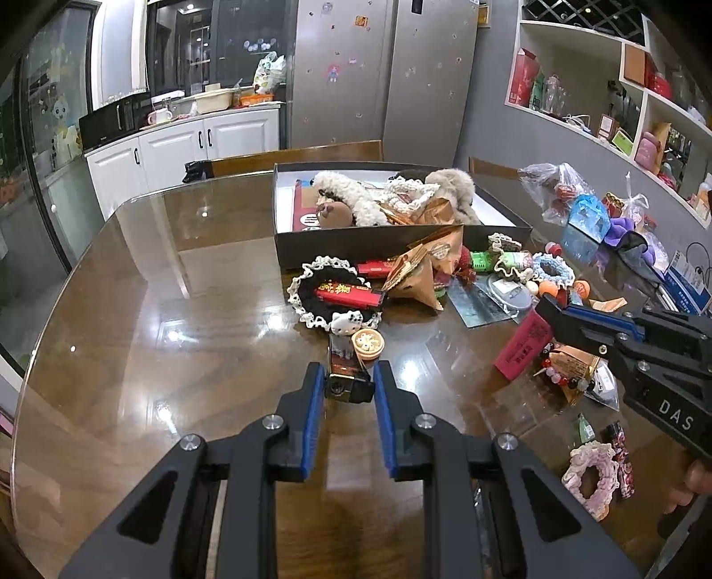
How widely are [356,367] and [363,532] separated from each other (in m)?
0.097

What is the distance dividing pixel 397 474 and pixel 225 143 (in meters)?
1.725

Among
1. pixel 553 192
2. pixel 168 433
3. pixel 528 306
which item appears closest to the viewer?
pixel 168 433

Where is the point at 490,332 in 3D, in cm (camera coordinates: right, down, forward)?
(12.5, 2.9, 22.0)

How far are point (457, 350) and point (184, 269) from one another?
27.2 cm

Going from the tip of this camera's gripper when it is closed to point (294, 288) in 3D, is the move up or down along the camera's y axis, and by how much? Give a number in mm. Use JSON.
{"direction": "up", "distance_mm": 43}

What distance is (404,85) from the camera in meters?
0.983

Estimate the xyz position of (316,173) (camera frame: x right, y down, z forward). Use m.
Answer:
(-0.050, -0.194, 0.388)

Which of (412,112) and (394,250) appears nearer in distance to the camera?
(394,250)

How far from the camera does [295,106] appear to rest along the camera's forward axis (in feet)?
3.182

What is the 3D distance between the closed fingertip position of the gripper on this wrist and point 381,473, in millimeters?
70

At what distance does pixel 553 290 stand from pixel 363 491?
27.2 centimetres

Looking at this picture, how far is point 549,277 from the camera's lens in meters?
0.261

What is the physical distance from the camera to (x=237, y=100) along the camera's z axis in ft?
4.230

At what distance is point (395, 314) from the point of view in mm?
228

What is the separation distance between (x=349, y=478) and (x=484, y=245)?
27.3 cm

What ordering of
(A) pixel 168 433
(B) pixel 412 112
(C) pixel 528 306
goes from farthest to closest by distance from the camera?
(B) pixel 412 112, (C) pixel 528 306, (A) pixel 168 433

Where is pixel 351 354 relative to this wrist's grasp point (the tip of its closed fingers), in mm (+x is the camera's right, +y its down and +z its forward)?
(1, -8, 3)

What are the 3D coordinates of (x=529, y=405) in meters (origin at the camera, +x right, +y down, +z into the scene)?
(0.139, 0.082, 0.168)

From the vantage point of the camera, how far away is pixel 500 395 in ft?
0.574

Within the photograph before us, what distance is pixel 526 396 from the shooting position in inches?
6.83

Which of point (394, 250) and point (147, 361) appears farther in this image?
point (394, 250)

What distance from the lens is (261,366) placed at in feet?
0.598

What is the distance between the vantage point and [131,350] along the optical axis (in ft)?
0.572

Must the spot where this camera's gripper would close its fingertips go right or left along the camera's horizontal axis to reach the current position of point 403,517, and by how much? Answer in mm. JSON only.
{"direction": "right", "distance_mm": 31}

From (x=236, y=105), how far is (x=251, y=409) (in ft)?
6.030

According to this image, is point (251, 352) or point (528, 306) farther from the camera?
point (528, 306)
